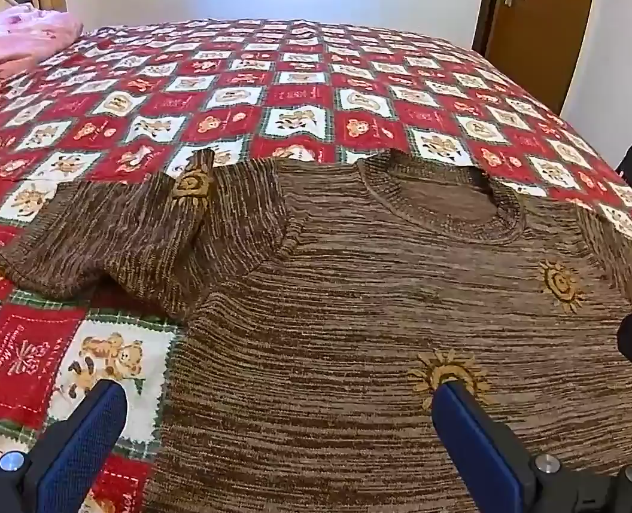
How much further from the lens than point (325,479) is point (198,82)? 0.408 metres
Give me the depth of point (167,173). 0.359 metres
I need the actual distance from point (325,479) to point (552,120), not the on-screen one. 0.854 metres
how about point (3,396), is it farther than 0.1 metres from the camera yes
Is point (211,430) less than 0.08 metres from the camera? no
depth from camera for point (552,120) 0.672 metres
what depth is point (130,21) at 1.741 metres
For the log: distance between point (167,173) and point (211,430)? 0.278 metres
